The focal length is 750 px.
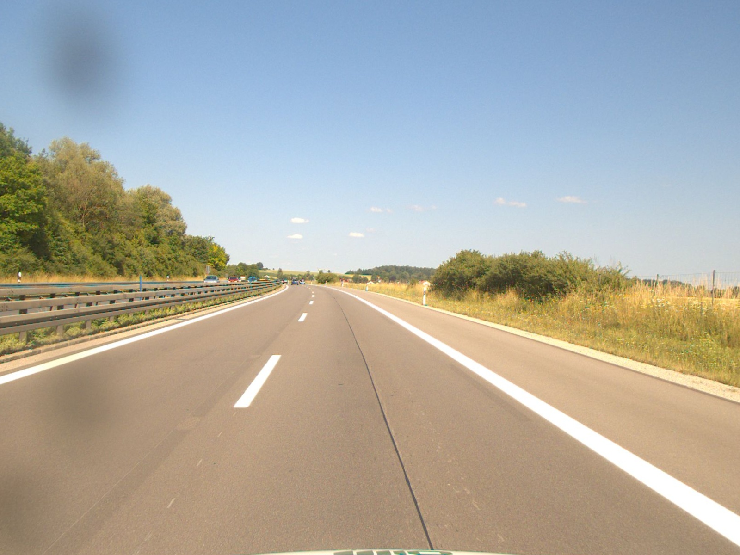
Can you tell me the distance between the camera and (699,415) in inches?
348

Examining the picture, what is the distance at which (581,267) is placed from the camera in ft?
105

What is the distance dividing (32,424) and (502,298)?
32.4 m

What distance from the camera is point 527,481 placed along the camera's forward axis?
5.77 m

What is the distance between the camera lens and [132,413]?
8284mm

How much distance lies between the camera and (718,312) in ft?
59.4

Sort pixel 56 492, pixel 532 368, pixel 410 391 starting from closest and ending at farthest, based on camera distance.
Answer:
pixel 56 492, pixel 410 391, pixel 532 368

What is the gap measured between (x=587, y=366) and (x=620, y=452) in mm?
7099

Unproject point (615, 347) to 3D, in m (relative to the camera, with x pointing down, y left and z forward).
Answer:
(1.54, -5.71, 17.48)

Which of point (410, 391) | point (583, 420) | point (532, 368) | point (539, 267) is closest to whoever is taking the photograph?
point (583, 420)

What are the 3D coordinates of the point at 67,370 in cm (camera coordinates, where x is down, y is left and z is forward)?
(141, 482, 1181)

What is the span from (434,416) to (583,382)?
13.1ft

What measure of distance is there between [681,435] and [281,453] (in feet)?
13.1

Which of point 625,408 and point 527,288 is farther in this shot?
point 527,288

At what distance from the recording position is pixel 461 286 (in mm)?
51846

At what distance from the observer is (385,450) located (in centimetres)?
670

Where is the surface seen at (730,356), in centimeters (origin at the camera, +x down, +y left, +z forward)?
(153, -735, 1540)

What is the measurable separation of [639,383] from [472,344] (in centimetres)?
667

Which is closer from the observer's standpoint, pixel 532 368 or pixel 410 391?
pixel 410 391

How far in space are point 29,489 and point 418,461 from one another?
10.0 feet

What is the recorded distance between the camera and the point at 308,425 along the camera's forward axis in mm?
7755

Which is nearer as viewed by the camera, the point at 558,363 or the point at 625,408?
the point at 625,408

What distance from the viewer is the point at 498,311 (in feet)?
118
